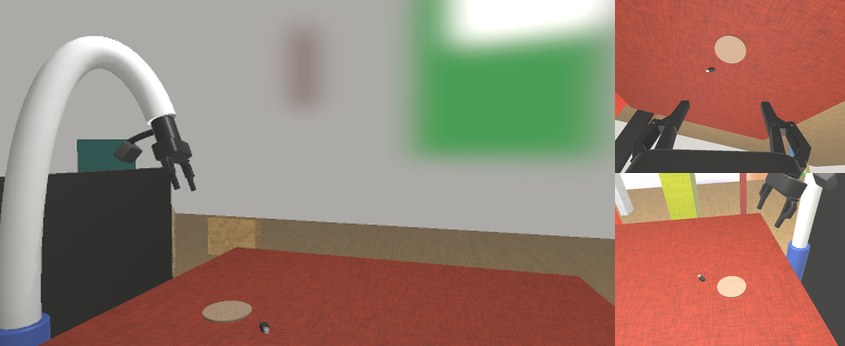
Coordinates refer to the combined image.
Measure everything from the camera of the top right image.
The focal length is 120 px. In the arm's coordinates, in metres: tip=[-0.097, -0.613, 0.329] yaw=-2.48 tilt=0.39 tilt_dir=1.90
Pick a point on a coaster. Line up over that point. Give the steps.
Coaster: at (730, 49)
Where the gripper would land: (743, 18)
Error right in the image ~ -0.034 m
Error up in the image ~ -0.091 m
Image right, in the arm's axes = (cos(yaw), sin(yaw)) = (cos(-2.48), sin(-2.48)) = (-0.789, -0.614)
Image up, in the arm's axes = (-sin(yaw), cos(yaw)) = (0.614, -0.789)
Move = error right * image right + error up * image up = -0.034 * (-0.789, -0.614) + (-0.091) * (0.614, -0.789) = (-0.029, 0.093) m
Goal = tip + move = (-0.097, -0.613) + (-0.029, 0.093) = (-0.126, -0.520) m
Length of the move = sqrt((-0.029)**2 + 0.093**2) = 0.097 m
Lined up already (within 0.02 m)? 0.097 >= 0.02, so no
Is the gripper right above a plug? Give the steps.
Plug: at (710, 70)
Where the gripper would land: (743, 18)
Error right in the image ~ -0.108 m
Error up in the image ~ -0.182 m
Image right, in the arm's axes = (cos(yaw), sin(yaw)) = (cos(-2.48), sin(-2.48)) = (-0.789, -0.614)
Image up, in the arm's axes = (-sin(yaw), cos(yaw)) = (0.614, -0.789)
Move = error right * image right + error up * image up = -0.108 * (-0.789, -0.614) + (-0.182) * (0.614, -0.789) = (-0.027, 0.210) m
Goal = tip + move = (-0.097, -0.613) + (-0.027, 0.210) = (-0.124, -0.403) m
Length of the move = sqrt((-0.027)**2 + 0.210**2) = 0.212 m
Lined up (within 0.02 m)? 0.212 >= 0.02, so no
